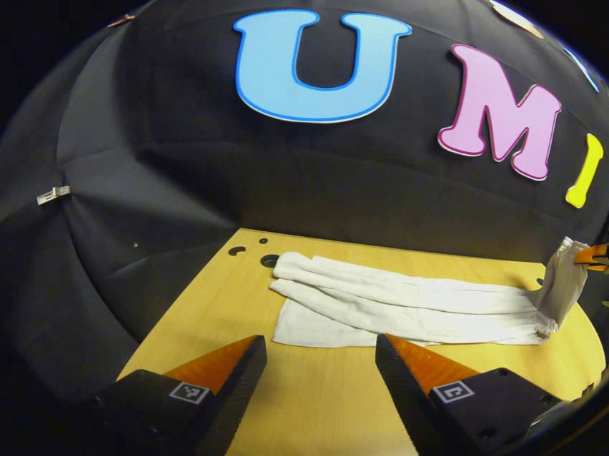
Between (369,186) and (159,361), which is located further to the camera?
(369,186)

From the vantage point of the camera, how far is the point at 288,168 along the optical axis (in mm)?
451

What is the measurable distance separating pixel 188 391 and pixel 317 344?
11.54 inches

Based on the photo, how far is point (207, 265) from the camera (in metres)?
0.49

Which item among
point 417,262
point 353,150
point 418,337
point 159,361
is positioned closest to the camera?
point 159,361

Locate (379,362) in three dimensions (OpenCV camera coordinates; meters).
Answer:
(0.050, 0.103, 0.124)

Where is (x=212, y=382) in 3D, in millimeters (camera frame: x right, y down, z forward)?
(-46, 83, 80)

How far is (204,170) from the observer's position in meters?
0.47

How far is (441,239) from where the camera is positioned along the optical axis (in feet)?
1.69

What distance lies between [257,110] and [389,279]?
475 mm

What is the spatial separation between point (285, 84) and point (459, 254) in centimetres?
63.5

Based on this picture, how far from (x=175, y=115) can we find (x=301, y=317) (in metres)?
0.53

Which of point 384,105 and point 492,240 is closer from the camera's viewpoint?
point 384,105

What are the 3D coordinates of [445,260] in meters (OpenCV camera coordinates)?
(0.387, 0.099, 0.537)

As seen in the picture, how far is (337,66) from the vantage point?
0.982ft

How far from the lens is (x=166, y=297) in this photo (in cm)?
57.7

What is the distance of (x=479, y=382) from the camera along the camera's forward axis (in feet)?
0.17

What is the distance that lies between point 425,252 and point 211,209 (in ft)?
1.91

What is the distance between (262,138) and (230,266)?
0.32m

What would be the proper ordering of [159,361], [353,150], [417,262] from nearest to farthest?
[159,361] < [353,150] < [417,262]

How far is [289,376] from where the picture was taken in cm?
26.2

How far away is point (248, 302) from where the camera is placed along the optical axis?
0.40m
